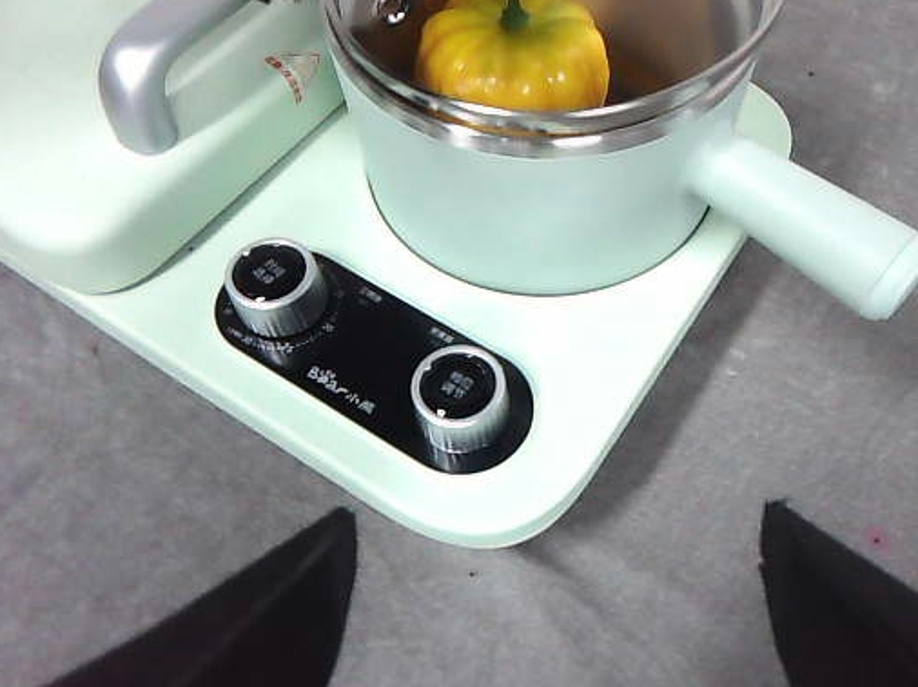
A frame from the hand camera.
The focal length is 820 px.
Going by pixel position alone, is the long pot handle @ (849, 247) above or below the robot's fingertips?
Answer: above
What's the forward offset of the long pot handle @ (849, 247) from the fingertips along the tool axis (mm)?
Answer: 148
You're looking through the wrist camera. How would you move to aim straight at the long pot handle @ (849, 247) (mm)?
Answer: right 93, then up 5
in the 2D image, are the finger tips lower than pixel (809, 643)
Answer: no
